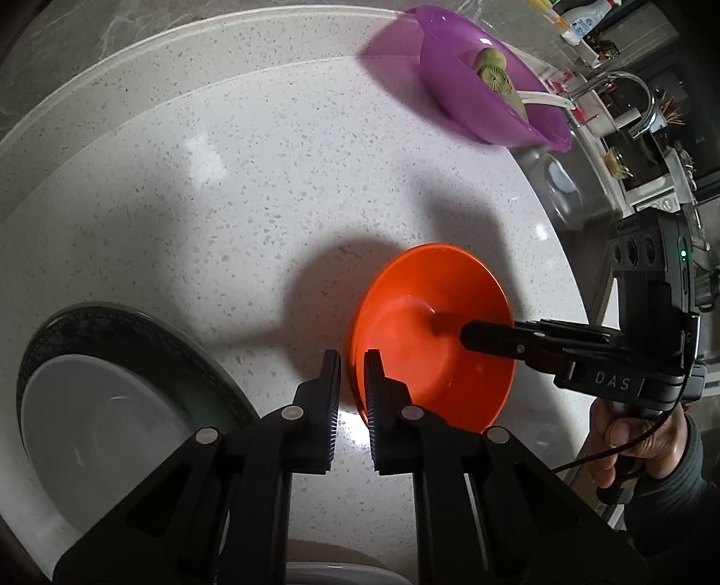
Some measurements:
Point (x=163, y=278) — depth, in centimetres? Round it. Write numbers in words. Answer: fourteen centimetres
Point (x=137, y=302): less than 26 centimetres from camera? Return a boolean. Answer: true
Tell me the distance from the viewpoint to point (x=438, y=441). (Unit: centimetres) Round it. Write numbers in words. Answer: six centimetres
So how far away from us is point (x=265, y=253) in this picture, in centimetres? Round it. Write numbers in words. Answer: sixteen centimetres
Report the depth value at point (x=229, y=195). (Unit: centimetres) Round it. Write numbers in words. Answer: sixteen centimetres
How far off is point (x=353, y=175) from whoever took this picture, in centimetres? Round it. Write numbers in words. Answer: nineteen centimetres
